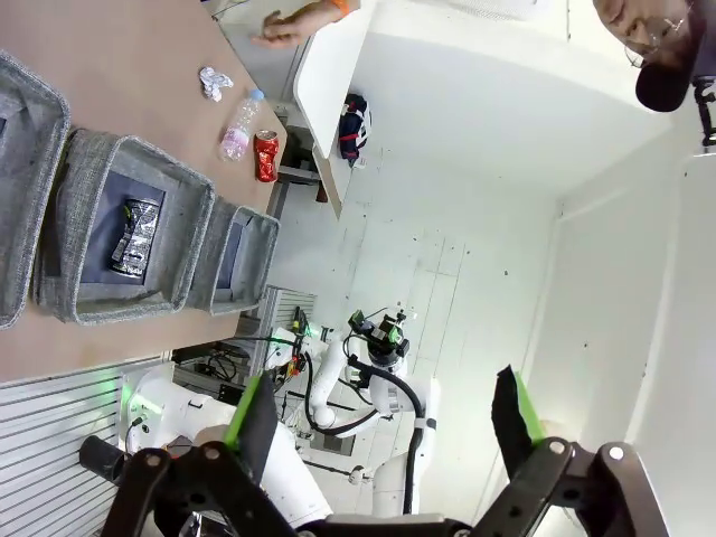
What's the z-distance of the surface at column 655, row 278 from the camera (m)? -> 1.89m
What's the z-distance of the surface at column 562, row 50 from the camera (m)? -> 1.73m
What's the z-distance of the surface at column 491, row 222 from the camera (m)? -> 3.73m
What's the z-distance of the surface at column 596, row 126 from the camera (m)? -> 2.14m
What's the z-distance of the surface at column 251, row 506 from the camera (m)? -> 0.08m
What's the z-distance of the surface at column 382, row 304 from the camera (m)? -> 3.78m
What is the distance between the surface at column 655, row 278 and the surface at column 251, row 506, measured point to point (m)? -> 2.47m
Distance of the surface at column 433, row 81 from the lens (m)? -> 2.28m
